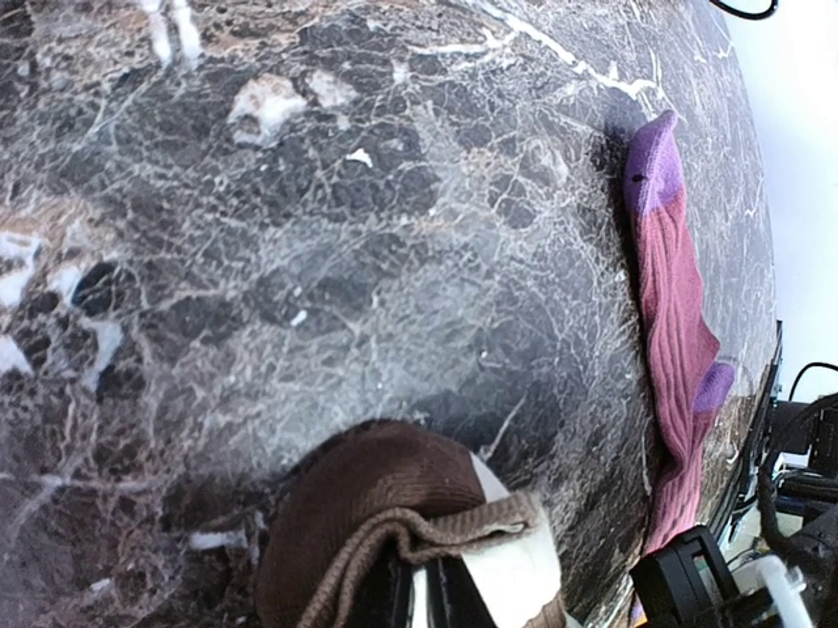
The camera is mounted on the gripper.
<question>How far forward is the magenta sock at x=674, y=327, measured from the fingertips along where the gripper points? No need to be exact.</question>
<answer>Close to 4 inches.</answer>
<question>how much do we shift the wrist sideways to center the fingers on the magenta sock at x=674, y=327
No need to be exact.</question>
<answer>5 inches to the right or so.</answer>
